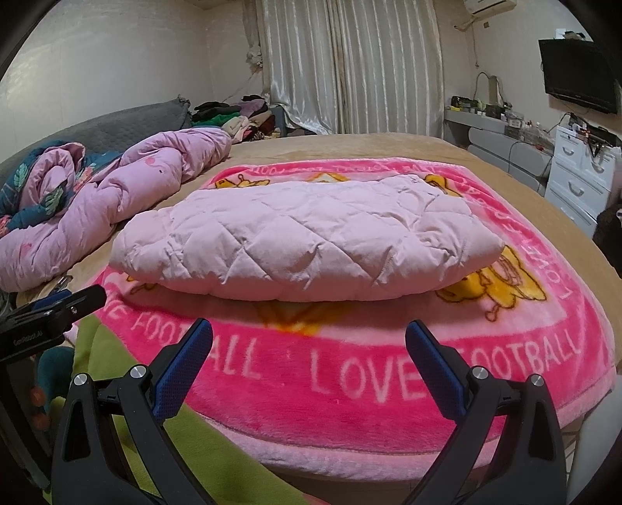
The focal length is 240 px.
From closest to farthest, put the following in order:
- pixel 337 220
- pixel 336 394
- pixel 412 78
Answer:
pixel 336 394 < pixel 337 220 < pixel 412 78

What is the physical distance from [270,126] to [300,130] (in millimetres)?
359

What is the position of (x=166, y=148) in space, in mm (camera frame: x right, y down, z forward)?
(-666, -499, 885)

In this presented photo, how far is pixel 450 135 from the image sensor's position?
2337mm

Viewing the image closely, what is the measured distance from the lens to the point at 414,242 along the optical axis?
24.8 cm

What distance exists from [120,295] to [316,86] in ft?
9.200

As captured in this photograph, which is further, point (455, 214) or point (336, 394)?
point (455, 214)

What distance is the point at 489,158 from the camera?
60.57 inches

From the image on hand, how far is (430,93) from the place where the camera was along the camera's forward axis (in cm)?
207.8

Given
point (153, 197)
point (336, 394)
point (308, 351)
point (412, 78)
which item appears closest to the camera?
point (336, 394)

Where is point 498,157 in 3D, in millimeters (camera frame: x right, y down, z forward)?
(1603, -841, 1419)

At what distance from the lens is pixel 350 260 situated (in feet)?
0.823

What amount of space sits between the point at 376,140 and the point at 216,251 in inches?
53.52

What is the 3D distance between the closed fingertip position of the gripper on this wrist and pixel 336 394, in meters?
0.128

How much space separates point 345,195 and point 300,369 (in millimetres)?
253

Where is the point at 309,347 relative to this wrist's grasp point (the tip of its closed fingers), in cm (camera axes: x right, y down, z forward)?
(-0.1, 6.6, 12.4)

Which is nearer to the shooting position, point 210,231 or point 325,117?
point 210,231

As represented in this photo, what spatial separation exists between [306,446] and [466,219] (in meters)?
0.302

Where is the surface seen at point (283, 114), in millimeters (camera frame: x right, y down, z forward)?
(-306, -1679, 2462)

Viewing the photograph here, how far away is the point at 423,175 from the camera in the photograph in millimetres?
670

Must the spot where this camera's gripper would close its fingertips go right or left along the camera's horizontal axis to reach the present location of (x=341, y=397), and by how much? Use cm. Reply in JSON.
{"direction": "right", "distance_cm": 3.1}

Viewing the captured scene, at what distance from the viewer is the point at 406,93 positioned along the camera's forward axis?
2.179 meters

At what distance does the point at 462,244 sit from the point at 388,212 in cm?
10.7

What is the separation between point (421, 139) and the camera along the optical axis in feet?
4.490

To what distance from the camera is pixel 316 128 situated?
244.2 centimetres

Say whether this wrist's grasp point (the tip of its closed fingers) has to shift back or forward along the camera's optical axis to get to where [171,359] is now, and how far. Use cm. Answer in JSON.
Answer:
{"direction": "back", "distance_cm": 5.2}

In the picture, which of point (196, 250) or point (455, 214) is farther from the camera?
point (196, 250)
